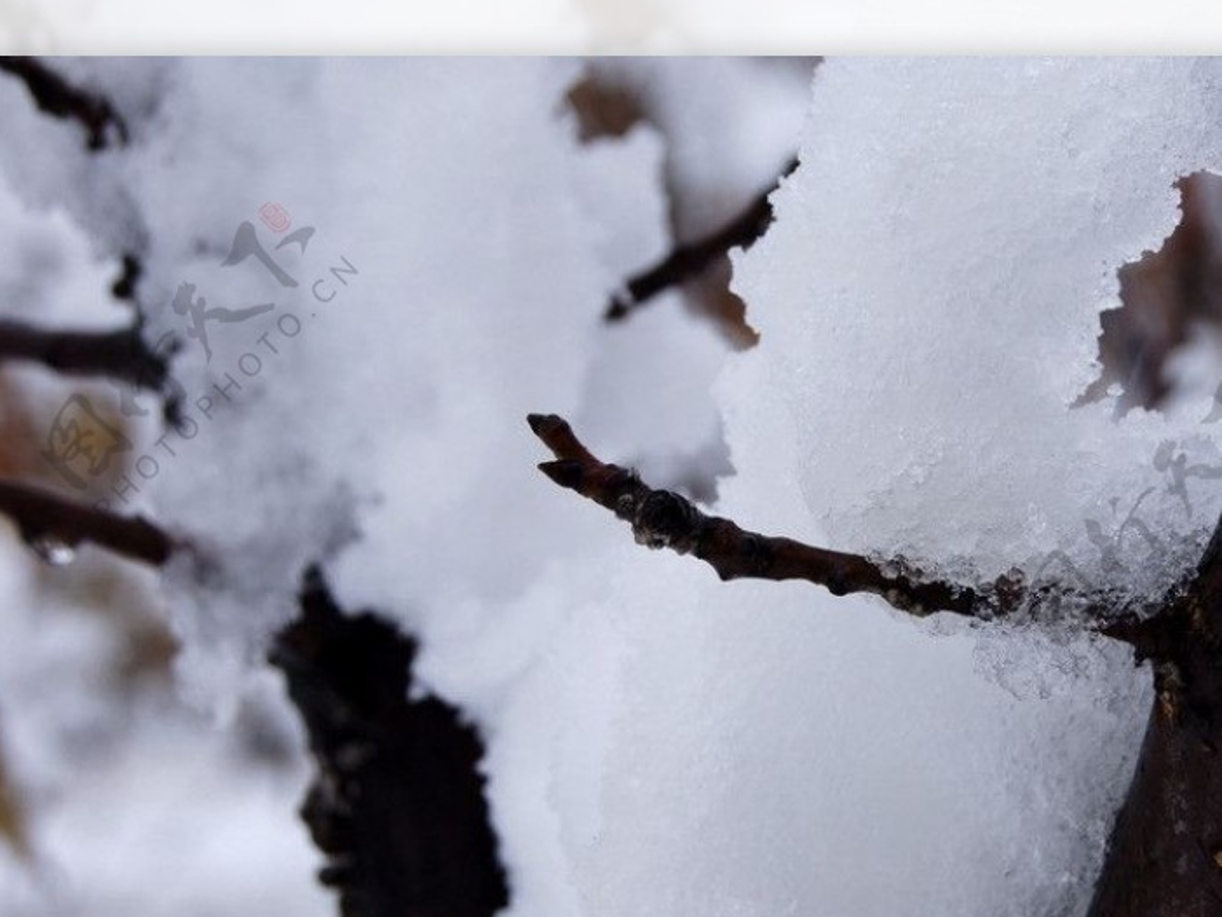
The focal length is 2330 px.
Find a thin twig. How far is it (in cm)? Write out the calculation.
Pixel: (778, 550)
Endpoints: (541, 466), (1142, 642)
Size in pixels = √((1142 - 541)² + (642 - 466)²) = 626 px
Physical size ≈ 10.8 cm
Depth = focal length · physical size / size in pixels = 2330 · 10.8 / 626 = 40.2 cm
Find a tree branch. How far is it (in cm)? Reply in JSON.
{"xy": [405, 883], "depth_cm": 56.1}
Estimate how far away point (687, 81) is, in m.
0.58
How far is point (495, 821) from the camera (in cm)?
56.7
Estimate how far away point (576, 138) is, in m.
0.59
